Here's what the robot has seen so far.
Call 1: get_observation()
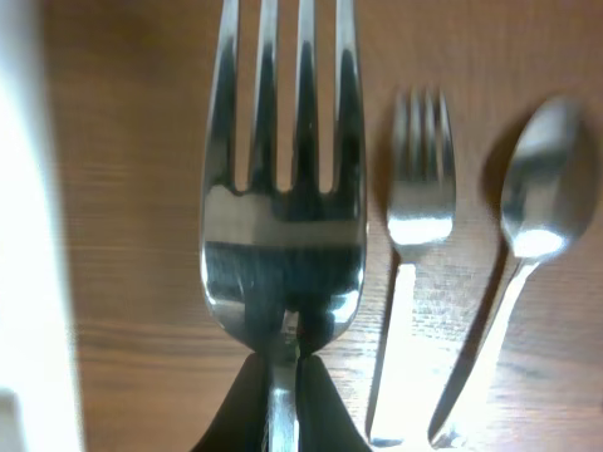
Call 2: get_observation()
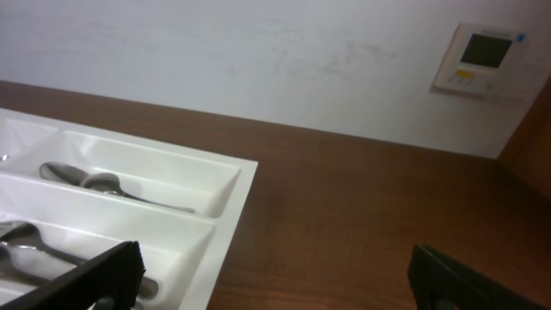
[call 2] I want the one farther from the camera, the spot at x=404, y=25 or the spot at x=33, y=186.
Looks like the spot at x=404, y=25.
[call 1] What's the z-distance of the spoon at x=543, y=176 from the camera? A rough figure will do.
Depth: 19 centimetres.
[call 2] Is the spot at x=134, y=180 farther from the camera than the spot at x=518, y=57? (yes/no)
no
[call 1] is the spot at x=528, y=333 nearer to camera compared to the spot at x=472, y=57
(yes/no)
no
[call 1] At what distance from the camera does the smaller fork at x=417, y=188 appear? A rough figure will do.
Around 19 centimetres.
